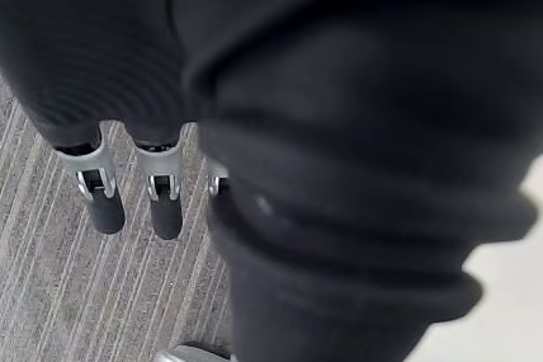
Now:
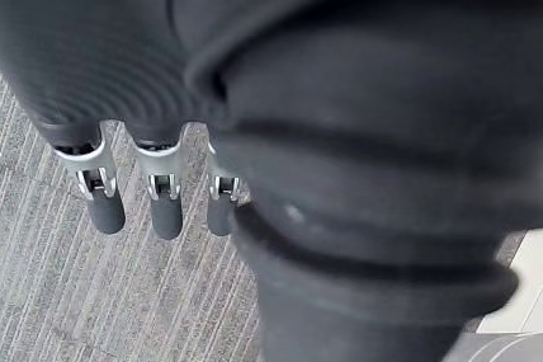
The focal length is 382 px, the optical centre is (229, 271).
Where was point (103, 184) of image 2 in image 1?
on the gripper
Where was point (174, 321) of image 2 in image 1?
out of view
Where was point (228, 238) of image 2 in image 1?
[110, 287]
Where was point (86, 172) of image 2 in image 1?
on the gripper
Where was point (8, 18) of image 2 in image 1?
on the gripper
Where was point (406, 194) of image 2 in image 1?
on the gripper
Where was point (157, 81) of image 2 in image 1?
on the gripper
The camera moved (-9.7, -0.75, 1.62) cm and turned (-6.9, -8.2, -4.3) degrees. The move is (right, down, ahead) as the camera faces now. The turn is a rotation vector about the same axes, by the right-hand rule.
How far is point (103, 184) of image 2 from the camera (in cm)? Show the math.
Match in image 1: it moves with the camera, so can't triangulate
Estimated depth ≈ 15.6 cm
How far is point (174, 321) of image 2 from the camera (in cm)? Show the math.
Match in image 1: out of view, so can't triangulate
Estimated depth ≈ 62.9 cm
